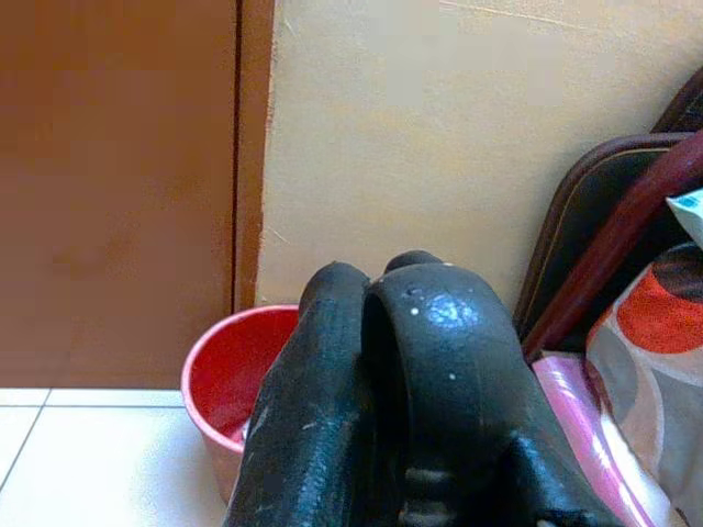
Operator: What is the depth value of the surface at (x=85, y=447)?
Robot: 760 mm or so.
Operator: What is the depth value of the surface at (x=607, y=340)?
Robot: 599 mm or so.
Operator: What is the depth value of the surface at (x=633, y=170)?
Robot: 587 mm or so.
Operator: What is the depth value of the surface at (x=477, y=113)?
Robot: 576 mm or so.
Operator: What is the depth value of the surface at (x=527, y=236)?
Robot: 706 mm or so.
Operator: What is the depth value of the surface at (x=203, y=401)?
Robot: 647 mm or so.
Operator: Now find how far the surface at (x=633, y=170) is from the surface at (x=527, y=236).
Robot: roughly 172 mm
